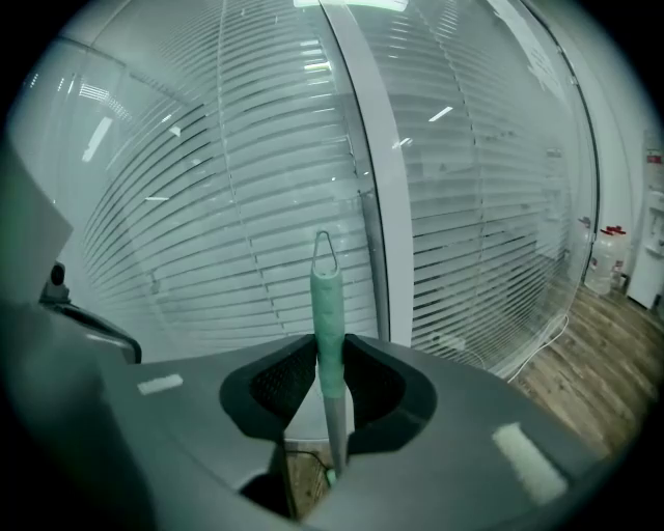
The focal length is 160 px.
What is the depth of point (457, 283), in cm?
22.5
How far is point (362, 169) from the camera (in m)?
0.163
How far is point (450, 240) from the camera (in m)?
0.200
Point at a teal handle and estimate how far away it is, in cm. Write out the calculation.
Pixel: (326, 282)
Opposite edges: (313, 315), (343, 314)
Apparent size = √((343 - 313)² + (315 - 314)²) = 30 px
True size ≈ 2.0 cm
Depth = focal length × true size / apparent size = 160 × 2.0 / 30 = 10.7 cm
